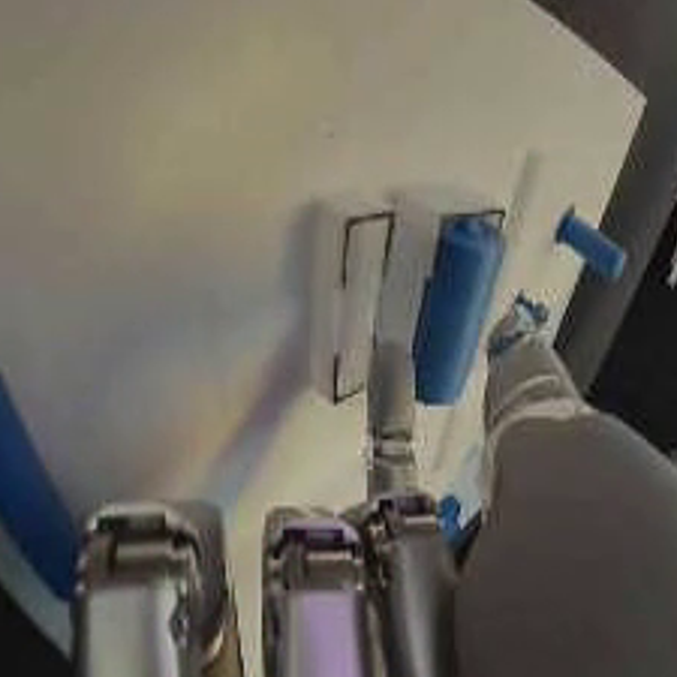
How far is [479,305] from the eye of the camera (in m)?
0.143

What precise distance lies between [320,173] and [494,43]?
0.078 metres

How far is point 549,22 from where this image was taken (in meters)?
0.144

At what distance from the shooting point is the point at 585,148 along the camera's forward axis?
213mm

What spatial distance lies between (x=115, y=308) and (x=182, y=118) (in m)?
0.036

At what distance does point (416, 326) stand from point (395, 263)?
2.8cm

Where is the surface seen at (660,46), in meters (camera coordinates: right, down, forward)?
(0.215, -0.196, 0.221)

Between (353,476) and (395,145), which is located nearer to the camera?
(395,145)

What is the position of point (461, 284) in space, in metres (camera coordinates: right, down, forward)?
(0.042, -0.016, 0.137)

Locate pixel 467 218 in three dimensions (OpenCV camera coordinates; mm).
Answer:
(43, -35, 136)

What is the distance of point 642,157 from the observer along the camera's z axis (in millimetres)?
294

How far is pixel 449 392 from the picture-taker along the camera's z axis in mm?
161

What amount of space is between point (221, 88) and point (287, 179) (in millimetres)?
28

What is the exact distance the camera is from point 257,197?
108 mm

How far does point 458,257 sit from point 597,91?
0.151 m

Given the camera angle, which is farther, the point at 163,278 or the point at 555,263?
the point at 555,263

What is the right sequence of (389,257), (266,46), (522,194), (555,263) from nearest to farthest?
(266,46), (389,257), (522,194), (555,263)

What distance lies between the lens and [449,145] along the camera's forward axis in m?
0.144

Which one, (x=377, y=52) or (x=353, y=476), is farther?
(x=353, y=476)

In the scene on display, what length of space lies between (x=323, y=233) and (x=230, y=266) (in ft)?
0.092

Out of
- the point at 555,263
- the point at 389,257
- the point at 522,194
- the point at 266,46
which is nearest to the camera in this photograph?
the point at 266,46

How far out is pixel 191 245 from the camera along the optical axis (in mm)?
102

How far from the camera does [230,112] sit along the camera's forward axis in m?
0.094
